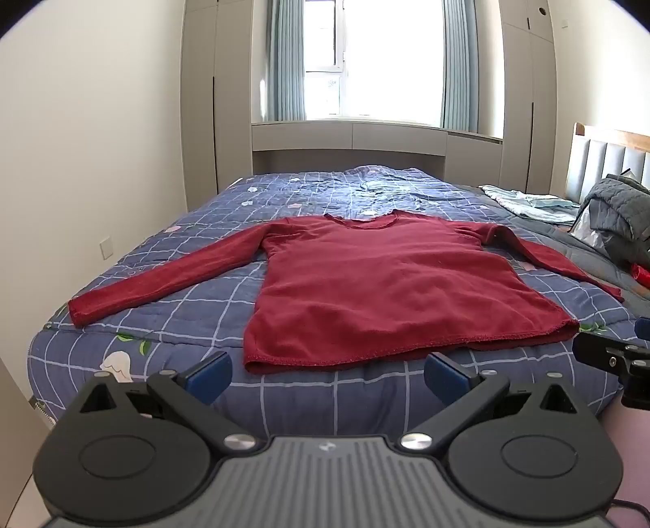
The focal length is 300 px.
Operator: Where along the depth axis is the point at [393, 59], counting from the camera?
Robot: 2.066m
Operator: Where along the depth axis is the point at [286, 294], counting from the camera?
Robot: 0.387m
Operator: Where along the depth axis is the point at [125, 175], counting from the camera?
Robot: 1.292m
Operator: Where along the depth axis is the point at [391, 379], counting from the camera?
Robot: 0.254m
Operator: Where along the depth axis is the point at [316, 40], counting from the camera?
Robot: 2.055m
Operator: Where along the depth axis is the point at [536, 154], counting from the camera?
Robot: 1.790m
